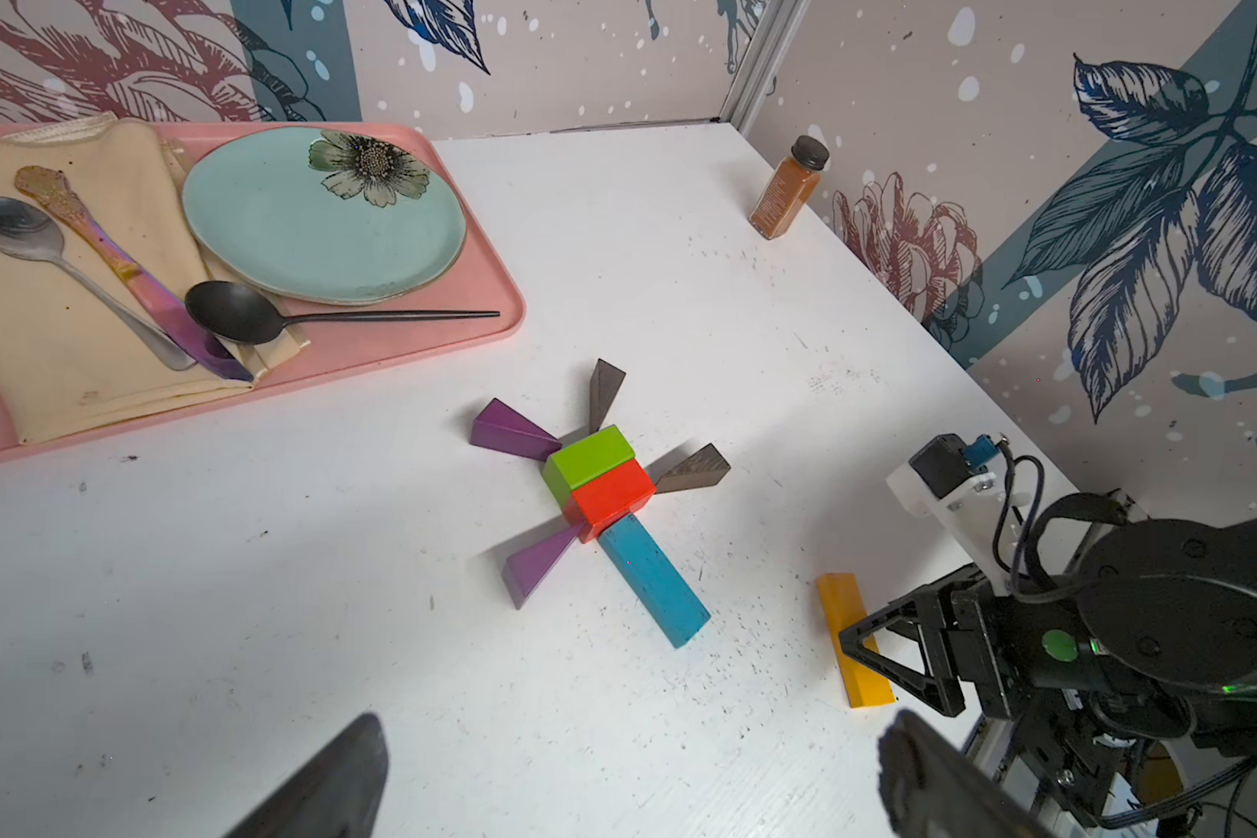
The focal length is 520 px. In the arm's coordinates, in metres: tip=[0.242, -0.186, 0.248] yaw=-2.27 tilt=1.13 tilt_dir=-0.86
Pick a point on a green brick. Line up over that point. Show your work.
Green brick: at (573, 466)
Where the gripper would land: (492, 806)
Error right in the image ≈ 0.023 m
Error up in the image ≈ 0.188 m
Image right, in the arm's axes = (cos(yaw), sin(yaw)) = (cos(-2.27), sin(-2.27)) = (-0.644, -0.765)
Image up, in the arm's axes = (-sin(yaw), cos(yaw)) = (0.765, -0.644)
Move = error right × image right + error up × image up = 0.023 × (-0.644, -0.765) + 0.188 × (0.765, -0.644) = (0.129, -0.139) m
Target = tip + move = (0.242, -0.186) + (0.129, -0.139) = (0.371, -0.325) m
Distance to move = √(0.129² + (-0.139)²) = 0.190 m
Lined up before moving (within 0.02 m)? 0.190 ≥ 0.02, so no
